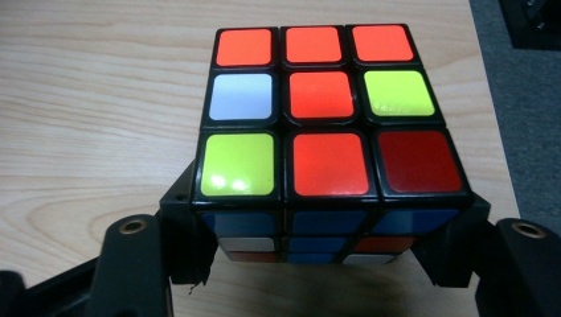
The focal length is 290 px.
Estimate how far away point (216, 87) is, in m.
0.060
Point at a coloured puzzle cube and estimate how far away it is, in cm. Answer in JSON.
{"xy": [330, 180], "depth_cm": 5.0}
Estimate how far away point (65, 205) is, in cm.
12.7
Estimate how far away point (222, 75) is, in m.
0.062
